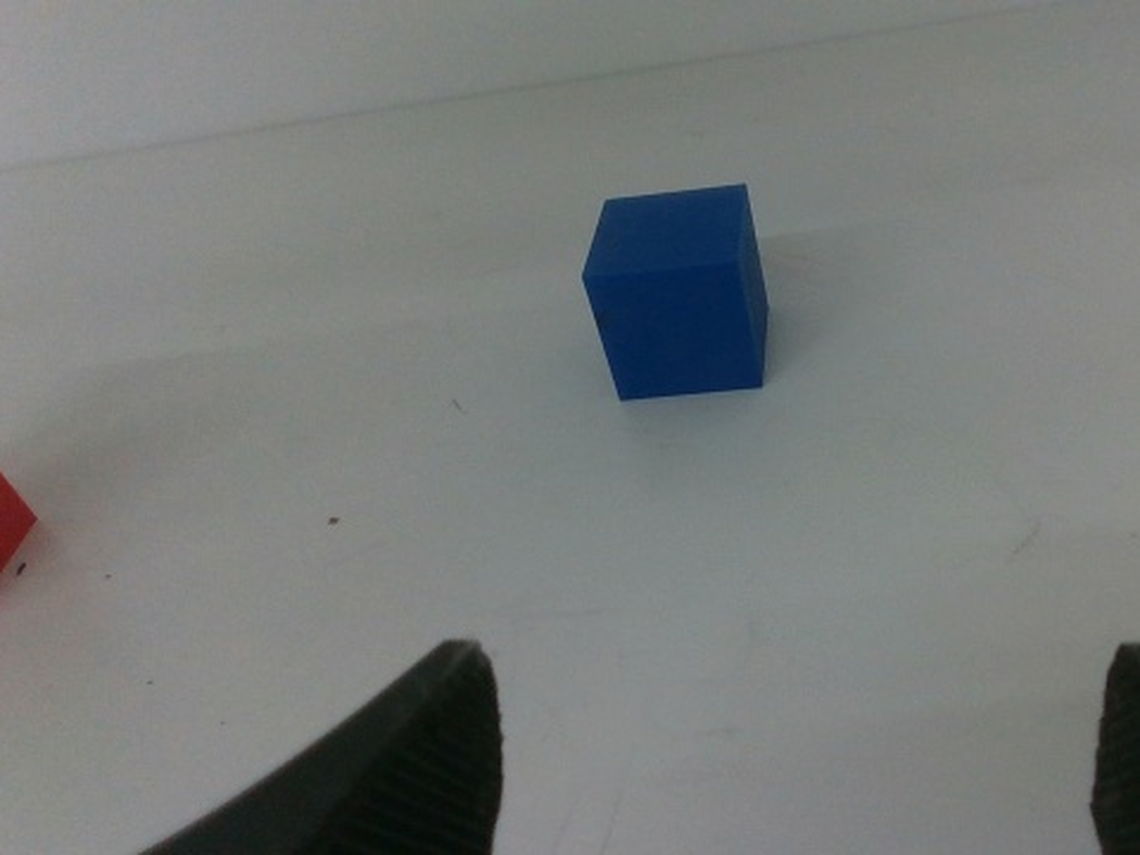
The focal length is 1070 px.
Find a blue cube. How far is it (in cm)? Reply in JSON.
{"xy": [673, 264], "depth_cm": 33.3}
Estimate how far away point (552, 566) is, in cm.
31.1
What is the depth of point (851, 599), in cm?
28.2
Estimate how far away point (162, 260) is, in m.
0.525
